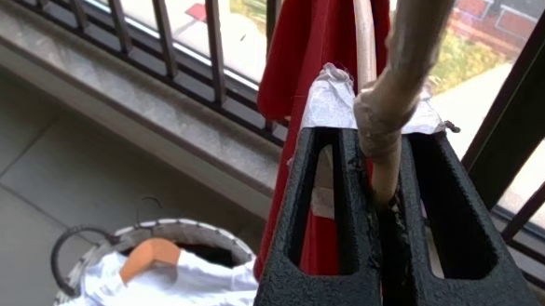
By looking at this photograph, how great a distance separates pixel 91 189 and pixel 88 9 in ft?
1.52

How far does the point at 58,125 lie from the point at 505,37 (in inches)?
49.69

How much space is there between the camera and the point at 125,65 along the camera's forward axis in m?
1.46

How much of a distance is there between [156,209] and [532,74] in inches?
40.38

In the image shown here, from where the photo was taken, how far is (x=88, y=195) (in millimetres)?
1608

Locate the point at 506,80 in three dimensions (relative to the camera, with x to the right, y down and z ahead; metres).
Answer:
(0.344, -0.106, 0.859)

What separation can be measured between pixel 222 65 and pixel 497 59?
57.3 centimetres

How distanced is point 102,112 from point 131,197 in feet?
0.76

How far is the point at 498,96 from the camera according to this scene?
0.90 metres

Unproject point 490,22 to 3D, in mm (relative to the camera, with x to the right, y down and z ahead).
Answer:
(313, -185, 834)

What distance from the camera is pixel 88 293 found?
3.725ft

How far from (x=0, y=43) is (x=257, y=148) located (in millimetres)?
739

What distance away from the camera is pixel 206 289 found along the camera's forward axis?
1.12m

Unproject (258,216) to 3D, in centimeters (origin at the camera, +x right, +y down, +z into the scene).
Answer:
(-2.8, 15.7, 153.5)

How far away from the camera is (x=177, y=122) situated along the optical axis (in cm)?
138.2

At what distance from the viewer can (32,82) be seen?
169.7cm

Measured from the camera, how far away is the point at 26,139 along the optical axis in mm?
1697

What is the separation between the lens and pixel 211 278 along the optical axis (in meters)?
1.12
